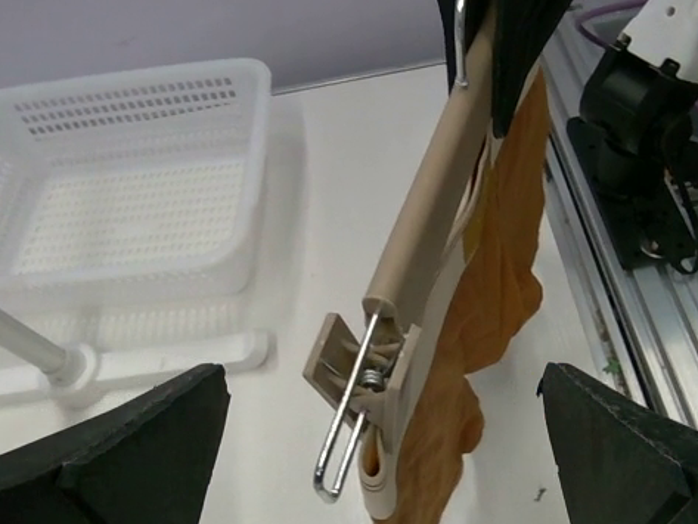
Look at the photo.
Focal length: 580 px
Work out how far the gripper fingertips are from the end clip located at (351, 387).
0.016 meters
